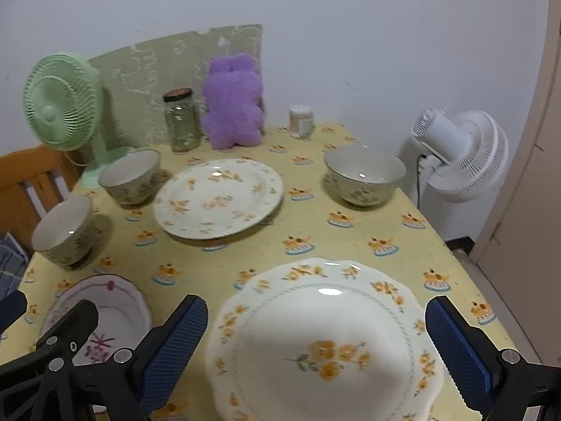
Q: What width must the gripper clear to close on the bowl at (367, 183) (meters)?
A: Probably around 0.112 m.
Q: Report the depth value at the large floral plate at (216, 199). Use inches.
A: That's 16.7 in.
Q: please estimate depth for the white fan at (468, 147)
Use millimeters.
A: 632 mm.
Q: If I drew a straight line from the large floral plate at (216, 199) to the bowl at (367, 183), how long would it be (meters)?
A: 0.243 m
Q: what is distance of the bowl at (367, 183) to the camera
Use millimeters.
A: Estimated at 355 mm.
